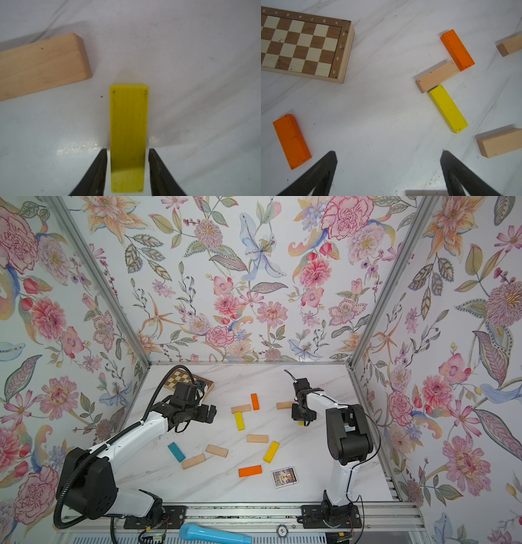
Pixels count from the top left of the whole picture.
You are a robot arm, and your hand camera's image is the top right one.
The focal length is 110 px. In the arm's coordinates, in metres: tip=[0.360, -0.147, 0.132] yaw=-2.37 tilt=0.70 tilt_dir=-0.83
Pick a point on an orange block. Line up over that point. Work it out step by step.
Orange block: at (291, 140)
Spot straight below the gripper: (387, 138)
Offset right in the picture ≈ -0.171 m
Offset up in the picture ≈ -0.001 m
Picture right, in the arm's axes = (cos(yaw), sin(yaw)) = (cos(-2.37), sin(-2.37)) = (-0.717, -0.697)
Picture up, in the arm's axes = (-sin(yaw), cos(yaw)) = (0.697, -0.717)
Move = offset right × picture right + offset up × picture up = -0.171 × (-0.717, -0.697) + (-0.001) × (0.697, -0.717) = (0.122, 0.120) m
Goal = tip + move = (0.360, -0.147) + (0.122, 0.120) = (0.482, -0.027) m
Distance to move = √(0.122² + 0.120²) = 0.171 m
Lined up to begin with (within 0.02 m)? 0.171 ≥ 0.02, so no
